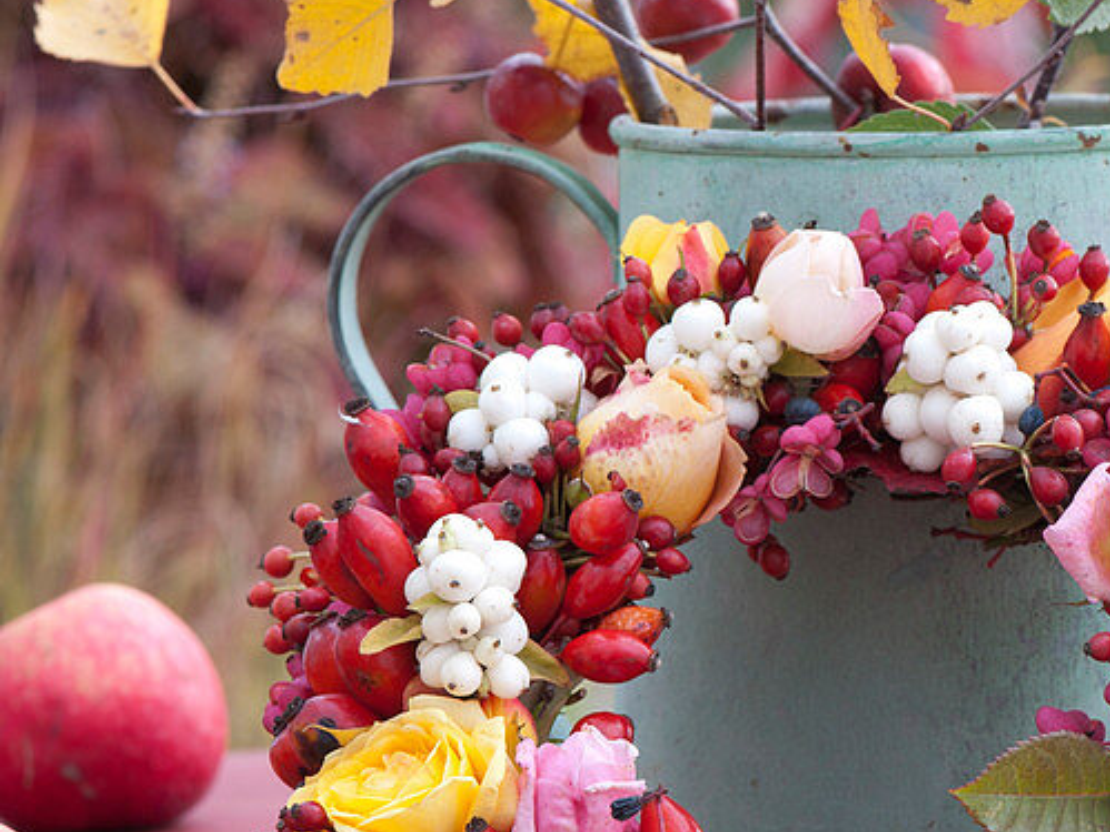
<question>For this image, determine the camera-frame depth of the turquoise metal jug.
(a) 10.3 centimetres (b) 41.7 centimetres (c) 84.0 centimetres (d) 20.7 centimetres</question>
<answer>(c) 84.0 centimetres</answer>
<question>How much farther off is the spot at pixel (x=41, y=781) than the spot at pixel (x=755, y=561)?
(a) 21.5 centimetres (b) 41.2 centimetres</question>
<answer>(a) 21.5 centimetres</answer>
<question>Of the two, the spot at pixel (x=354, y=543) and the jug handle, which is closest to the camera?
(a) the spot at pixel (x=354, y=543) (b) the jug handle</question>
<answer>(a) the spot at pixel (x=354, y=543)</answer>
